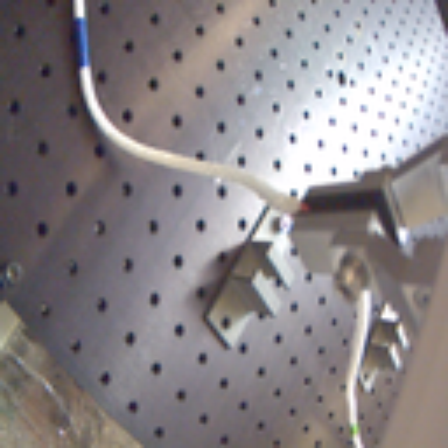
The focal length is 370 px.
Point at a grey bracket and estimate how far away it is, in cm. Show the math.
Position in the image: (243, 302)
Opposite edges: (235, 270), (275, 292)
Span in the image = sqrt((275 - 235)^2 + (292 - 270)^2) = 46 px
Real span: about 3.0 cm
Distance from the camera = focal length * real span / span in the image = 370 * 3.0 / 46 = 24.1 cm
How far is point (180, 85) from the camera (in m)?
0.240
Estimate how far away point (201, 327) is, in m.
0.250
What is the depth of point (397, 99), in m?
0.400
